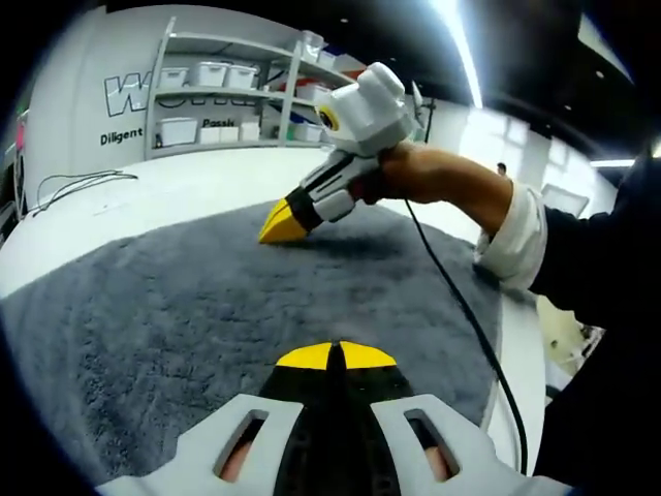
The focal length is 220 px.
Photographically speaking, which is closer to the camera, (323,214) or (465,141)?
(323,214)

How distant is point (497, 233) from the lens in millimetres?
186

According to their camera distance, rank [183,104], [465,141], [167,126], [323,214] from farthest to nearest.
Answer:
1. [465,141]
2. [183,104]
3. [167,126]
4. [323,214]

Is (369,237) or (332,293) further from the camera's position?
(369,237)

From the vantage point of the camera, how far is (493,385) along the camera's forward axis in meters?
0.100

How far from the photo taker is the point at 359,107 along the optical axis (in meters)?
0.158

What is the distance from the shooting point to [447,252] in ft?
0.878

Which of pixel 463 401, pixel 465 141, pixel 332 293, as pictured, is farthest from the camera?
pixel 465 141

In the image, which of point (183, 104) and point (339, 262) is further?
point (183, 104)

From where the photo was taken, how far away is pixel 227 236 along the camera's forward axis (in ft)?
0.708

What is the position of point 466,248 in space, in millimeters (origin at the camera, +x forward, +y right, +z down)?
(293, 202, 2)

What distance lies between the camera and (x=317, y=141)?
2969 mm

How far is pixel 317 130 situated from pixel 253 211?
3.080m

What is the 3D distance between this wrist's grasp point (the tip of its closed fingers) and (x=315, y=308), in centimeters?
3.0

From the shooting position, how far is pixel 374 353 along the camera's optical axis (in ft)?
0.309

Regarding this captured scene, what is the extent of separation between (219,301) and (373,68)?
0.224 metres

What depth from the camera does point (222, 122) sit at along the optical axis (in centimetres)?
218.7

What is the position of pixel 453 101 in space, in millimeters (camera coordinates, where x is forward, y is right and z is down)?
(4129, 3112, -3786)

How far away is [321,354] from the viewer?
0.304 feet

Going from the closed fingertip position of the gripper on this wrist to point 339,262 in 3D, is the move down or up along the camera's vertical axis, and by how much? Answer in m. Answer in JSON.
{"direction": "up", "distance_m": 0.036}

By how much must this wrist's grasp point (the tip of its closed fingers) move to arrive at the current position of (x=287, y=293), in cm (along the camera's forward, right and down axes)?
(3.5, -3.2, -1.6)

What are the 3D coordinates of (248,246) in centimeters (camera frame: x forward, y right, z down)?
(20.6, -8.5, -0.1)

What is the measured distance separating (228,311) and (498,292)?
0.276m

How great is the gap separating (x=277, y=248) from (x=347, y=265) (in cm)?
7.0

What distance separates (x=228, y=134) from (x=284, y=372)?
2670 millimetres

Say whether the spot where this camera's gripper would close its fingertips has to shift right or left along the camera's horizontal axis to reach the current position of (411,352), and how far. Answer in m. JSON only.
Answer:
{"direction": "right", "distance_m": 0.054}

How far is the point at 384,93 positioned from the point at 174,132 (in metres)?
2.372
